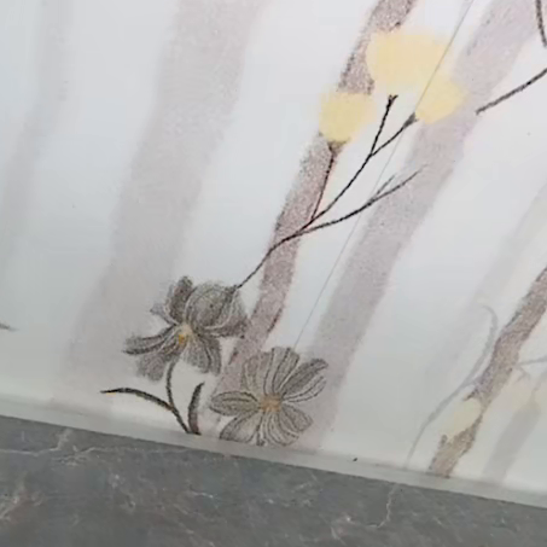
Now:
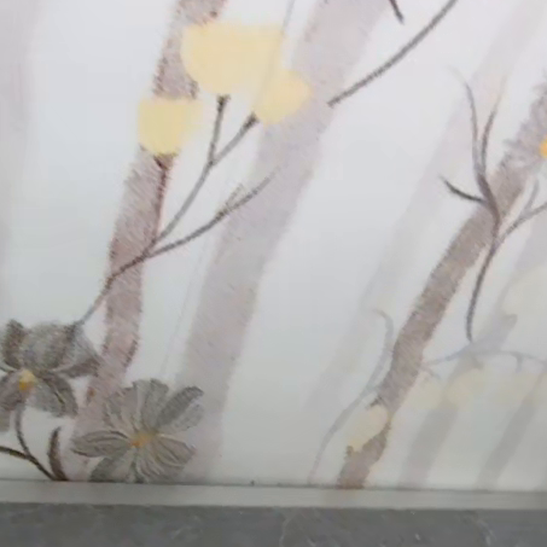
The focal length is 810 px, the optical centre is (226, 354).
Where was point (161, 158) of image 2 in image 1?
[332, 144]
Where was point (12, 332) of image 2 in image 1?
[182, 288]
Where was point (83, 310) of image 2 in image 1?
[244, 275]
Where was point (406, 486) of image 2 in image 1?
[488, 481]
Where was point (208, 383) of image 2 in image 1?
[333, 357]
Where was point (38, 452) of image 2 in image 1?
[180, 404]
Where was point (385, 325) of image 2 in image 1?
[492, 321]
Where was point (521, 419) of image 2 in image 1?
out of view
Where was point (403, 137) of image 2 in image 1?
[533, 147]
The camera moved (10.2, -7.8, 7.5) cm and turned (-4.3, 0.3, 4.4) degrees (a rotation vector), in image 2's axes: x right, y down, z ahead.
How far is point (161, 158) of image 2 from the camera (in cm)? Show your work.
Same point in image 1: (332, 144)
Lens distortion: small, but non-square pixels can throw off triangulation
Estimated depth ≈ 49.8 cm
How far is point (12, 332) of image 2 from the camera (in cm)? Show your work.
Same point in image 1: (182, 288)
Lens distortion: small
With the camera's turn undone = (182, 288) rotated by (4.3, -0.3, -4.4) degrees = (170, 230)
Parallax in x = 170 - 12 = 158 px
Pixels from centre = 170 - 226 = -56 px
Depth = (focal length · move right - pixels from centre · move ahead) / parallax = (810 · 10.2 - (-56) · 7.5) / 158 = (8262 - (-420)) / 158 = 8682 / 158 = 54.9 cm
